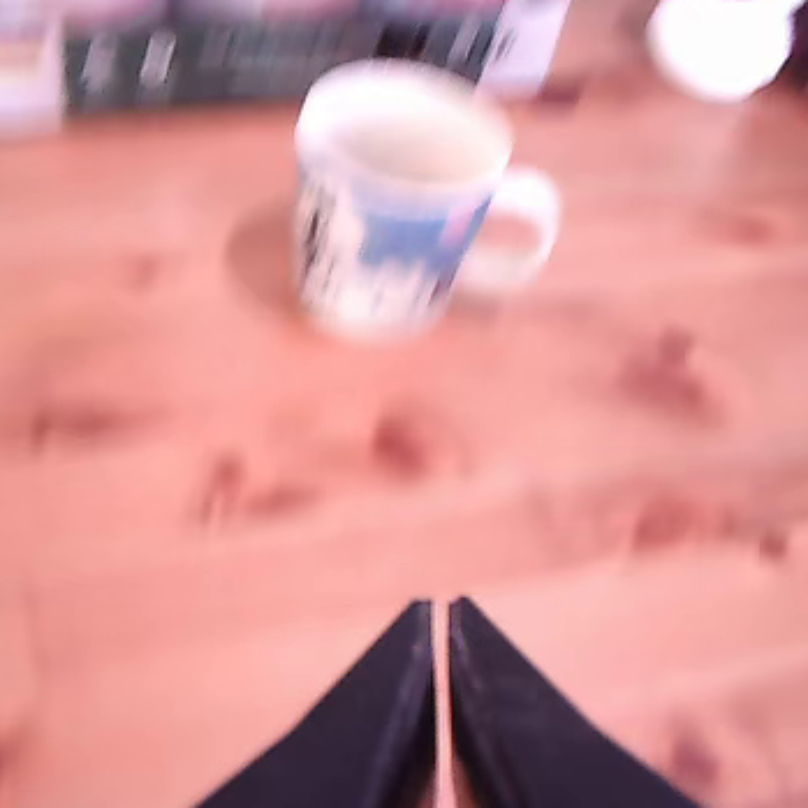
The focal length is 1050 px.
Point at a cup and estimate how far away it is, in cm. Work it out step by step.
Pixel: (401, 147)
Edge pixels: (299, 199), (559, 199)
Apparent span = 559 - 299 = 260 px
True span ≈ 10.3 cm
Distance from the camera = focal length * true span / apparent span = 1050 * 10.3 / 260 = 41.6 cm
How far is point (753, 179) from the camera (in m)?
0.567
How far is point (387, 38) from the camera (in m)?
0.527
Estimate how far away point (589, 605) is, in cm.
37.3
